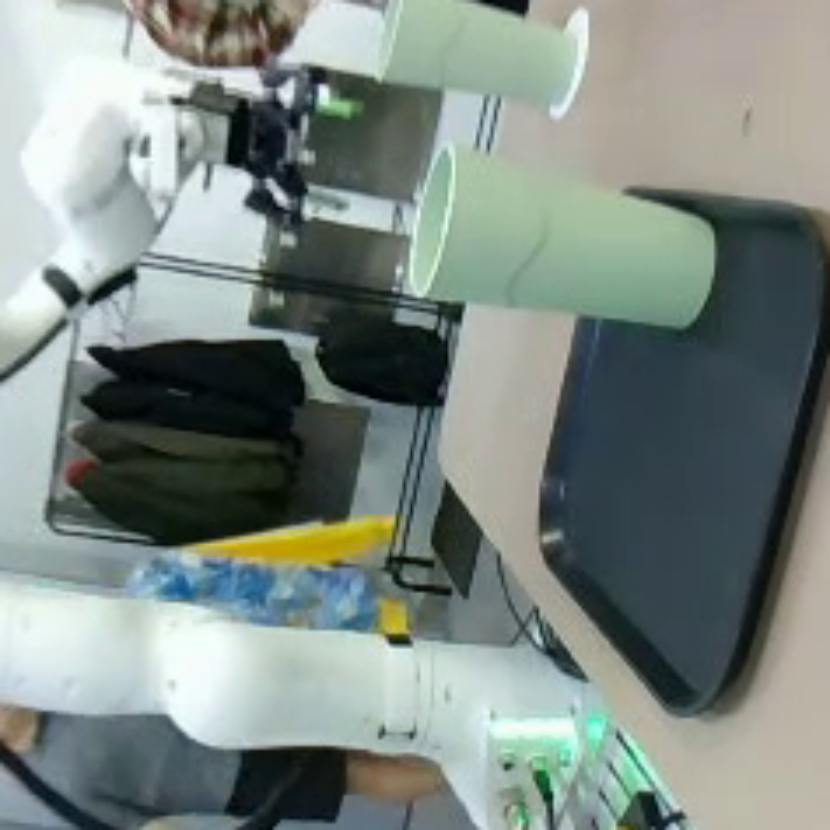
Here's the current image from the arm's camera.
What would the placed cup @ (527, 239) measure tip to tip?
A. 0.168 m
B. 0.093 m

A. 0.168 m

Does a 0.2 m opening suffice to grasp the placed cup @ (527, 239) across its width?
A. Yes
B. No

A. Yes

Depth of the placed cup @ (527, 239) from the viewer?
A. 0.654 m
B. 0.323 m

A. 0.654 m

